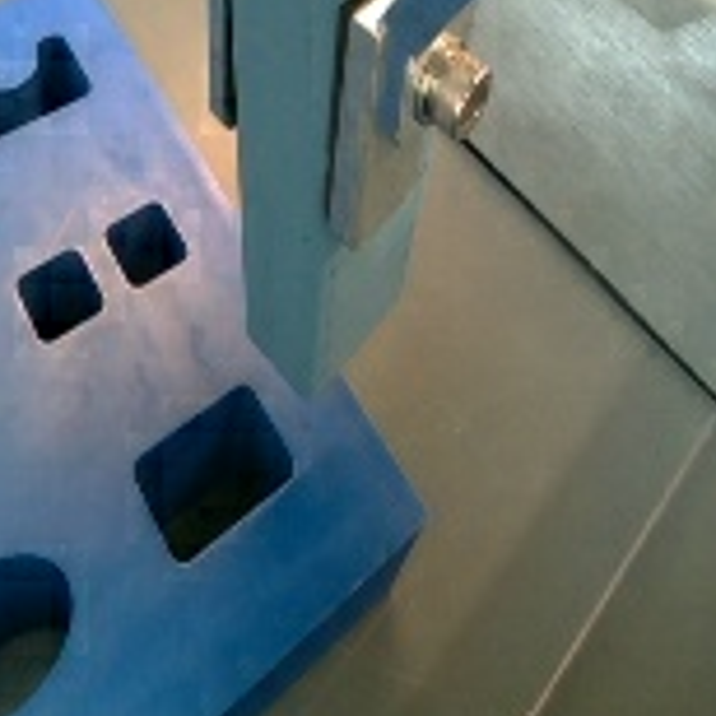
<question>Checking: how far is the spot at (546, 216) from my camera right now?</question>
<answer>approx. 356 mm</answer>
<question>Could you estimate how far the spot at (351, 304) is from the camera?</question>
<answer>approx. 171 mm</answer>
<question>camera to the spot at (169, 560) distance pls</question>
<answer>approx. 202 mm</answer>
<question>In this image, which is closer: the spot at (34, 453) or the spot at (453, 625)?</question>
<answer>the spot at (34, 453)</answer>
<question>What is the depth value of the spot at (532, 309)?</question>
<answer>approx. 334 mm</answer>
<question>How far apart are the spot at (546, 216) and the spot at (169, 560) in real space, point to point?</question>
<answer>approx. 228 mm</answer>
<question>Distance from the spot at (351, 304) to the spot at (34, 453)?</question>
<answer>approx. 104 mm</answer>
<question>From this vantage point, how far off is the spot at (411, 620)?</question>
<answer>approx. 264 mm</answer>
